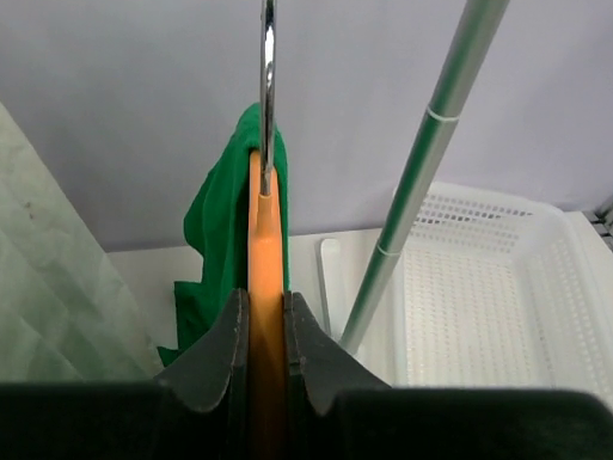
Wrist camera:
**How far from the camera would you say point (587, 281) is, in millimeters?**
About 626 mm from the camera.

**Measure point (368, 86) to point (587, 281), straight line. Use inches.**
About 15.2 in.

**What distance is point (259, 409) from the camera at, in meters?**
Roughly 0.109 m.

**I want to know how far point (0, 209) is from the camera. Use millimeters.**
Its depth is about 284 mm.

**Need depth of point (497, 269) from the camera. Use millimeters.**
Depth: 736 mm.

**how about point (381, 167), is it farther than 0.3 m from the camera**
yes

